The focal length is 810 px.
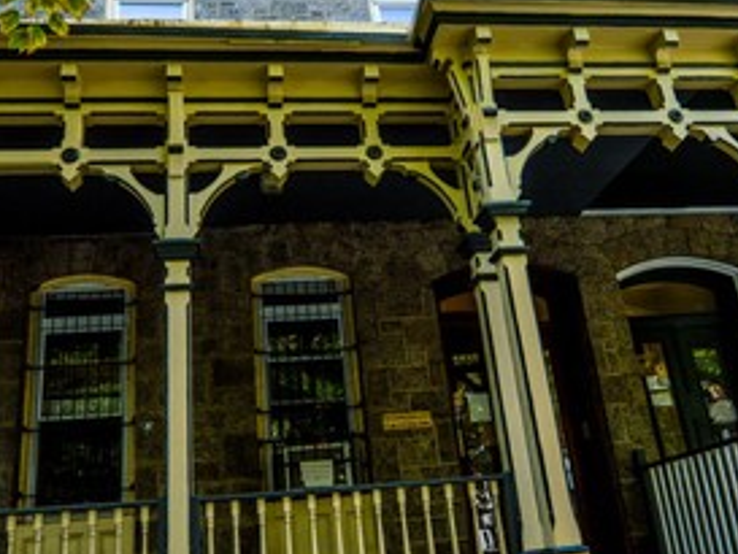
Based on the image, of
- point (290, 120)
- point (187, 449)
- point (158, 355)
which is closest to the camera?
point (187, 449)

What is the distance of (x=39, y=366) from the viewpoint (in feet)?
24.5

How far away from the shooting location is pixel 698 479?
23.3 feet

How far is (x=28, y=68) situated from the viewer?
580 cm

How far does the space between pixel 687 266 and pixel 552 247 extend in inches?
60.4

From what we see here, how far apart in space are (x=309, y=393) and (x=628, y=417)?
10.1 feet

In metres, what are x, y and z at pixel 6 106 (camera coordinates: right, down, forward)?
(-2.65, -1.25, 5.85)

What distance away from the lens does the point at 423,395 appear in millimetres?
7654

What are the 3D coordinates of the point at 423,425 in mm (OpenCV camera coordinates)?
(498, 1371, 7556)

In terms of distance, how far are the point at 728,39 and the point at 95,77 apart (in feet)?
16.1

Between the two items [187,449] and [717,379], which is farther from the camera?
[717,379]

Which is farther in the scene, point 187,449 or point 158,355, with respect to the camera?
point 158,355

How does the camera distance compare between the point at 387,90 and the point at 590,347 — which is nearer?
the point at 387,90

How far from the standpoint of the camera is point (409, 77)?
6341mm

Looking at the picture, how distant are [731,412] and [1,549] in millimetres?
7085

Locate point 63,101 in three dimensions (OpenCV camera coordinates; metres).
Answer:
(-2.26, -1.30, 5.91)

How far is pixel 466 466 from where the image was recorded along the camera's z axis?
25.5 ft

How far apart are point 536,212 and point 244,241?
117 inches

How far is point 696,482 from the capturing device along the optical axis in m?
7.13

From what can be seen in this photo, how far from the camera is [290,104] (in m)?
6.18

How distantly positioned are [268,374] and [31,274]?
2.45 metres

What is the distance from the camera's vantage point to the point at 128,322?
25.2 feet

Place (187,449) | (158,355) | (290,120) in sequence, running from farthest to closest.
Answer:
(158,355) → (290,120) → (187,449)
